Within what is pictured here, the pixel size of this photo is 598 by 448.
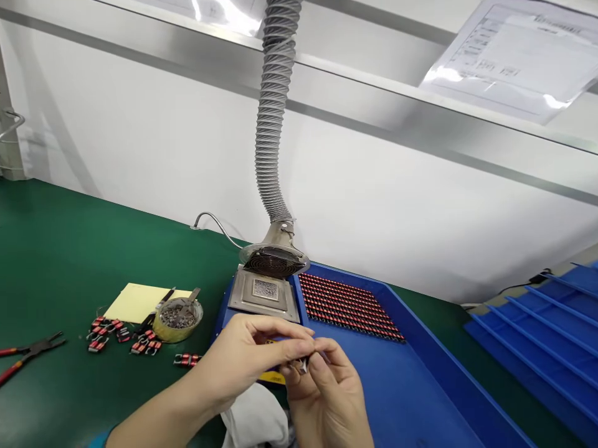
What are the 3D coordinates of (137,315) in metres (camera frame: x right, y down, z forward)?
(-0.309, 0.238, 0.313)

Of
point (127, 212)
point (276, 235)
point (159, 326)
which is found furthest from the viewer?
point (127, 212)

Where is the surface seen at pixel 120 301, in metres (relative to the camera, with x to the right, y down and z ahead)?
(-0.358, 0.212, 0.318)

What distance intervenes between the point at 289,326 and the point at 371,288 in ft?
2.27

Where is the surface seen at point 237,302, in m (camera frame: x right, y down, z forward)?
(-0.121, 0.203, 0.361)

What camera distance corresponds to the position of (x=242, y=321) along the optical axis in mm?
185

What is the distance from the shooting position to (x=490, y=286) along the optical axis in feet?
3.48

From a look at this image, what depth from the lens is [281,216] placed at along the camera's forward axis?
602mm

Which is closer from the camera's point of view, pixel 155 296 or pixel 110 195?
pixel 155 296

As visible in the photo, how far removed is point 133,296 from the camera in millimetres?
343

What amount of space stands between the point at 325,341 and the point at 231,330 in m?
0.09

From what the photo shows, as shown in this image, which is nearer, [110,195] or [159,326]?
[159,326]

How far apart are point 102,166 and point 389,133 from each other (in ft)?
3.40

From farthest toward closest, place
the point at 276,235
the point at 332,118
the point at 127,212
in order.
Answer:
the point at 127,212
the point at 332,118
the point at 276,235

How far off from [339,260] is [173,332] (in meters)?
0.75

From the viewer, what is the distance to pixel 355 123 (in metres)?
0.65

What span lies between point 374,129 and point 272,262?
0.60 metres

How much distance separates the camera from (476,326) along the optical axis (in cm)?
85.4

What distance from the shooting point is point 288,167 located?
695mm

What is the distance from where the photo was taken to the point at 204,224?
79.9 cm

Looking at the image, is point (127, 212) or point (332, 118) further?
point (127, 212)

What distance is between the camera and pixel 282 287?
1.516ft

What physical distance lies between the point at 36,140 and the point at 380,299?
1.51m
